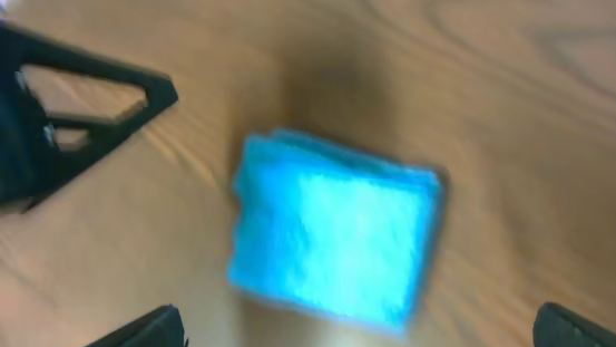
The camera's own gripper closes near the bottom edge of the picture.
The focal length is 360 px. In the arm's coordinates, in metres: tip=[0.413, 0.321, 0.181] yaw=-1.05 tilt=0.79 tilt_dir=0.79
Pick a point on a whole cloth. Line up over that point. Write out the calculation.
Whole cloth: at (335, 246)
Spot straight below the gripper: (419, 325)
Offset right in the picture ≈ -0.054 m
Offset up in the picture ≈ 0.055 m
Picture right, in the arm's axes = (cos(yaw), sin(yaw)) = (cos(-1.05), sin(-1.05)) = (0.498, -0.867)
Picture up, in the arm's axes = (-sin(yaw), cos(yaw)) = (0.867, 0.498)
Move = offset right × picture right + offset up × picture up = -0.054 × (0.498, -0.867) + 0.055 × (0.867, 0.498) = (0.021, 0.074) m
New position = tip + move = (0.413, 0.321) + (0.021, 0.074) = (0.434, 0.395) m
Length of the move = √(0.021² + 0.074²) = 0.077 m
Lined up before moving (within 0.02 m)? 0.077 ≥ 0.02, so no
